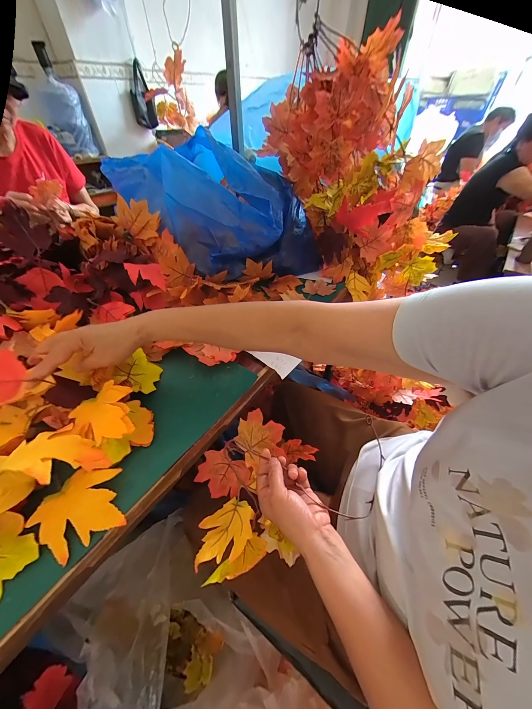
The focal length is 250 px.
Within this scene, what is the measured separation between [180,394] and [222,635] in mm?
476

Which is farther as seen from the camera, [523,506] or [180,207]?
[180,207]

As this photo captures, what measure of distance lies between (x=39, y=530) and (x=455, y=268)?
291.3 centimetres

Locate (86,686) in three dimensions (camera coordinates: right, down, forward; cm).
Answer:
(-27.2, 50.3, 38.2)

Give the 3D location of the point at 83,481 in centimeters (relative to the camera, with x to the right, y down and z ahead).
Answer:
(-21.3, 14.8, 29.1)

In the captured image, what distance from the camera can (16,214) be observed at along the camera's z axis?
0.433 metres

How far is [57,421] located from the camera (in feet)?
1.135

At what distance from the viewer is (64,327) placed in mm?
424

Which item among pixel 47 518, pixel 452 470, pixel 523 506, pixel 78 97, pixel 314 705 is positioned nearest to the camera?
pixel 523 506

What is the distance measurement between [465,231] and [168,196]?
2125 millimetres

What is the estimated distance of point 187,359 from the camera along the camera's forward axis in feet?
1.436

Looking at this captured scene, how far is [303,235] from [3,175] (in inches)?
40.94

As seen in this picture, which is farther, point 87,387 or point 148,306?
point 148,306

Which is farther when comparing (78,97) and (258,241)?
(78,97)

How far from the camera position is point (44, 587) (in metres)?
0.244

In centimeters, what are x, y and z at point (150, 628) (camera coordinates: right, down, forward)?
(-19.5, 46.3, 42.5)

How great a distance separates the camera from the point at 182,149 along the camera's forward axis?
0.795m

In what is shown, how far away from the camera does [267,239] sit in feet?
1.589

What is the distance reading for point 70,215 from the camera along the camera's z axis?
846mm

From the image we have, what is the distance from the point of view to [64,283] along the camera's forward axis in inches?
19.66

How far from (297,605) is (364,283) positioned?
2.091ft

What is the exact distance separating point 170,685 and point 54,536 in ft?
1.620

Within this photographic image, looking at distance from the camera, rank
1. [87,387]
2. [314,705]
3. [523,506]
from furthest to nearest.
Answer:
1. [314,705]
2. [87,387]
3. [523,506]
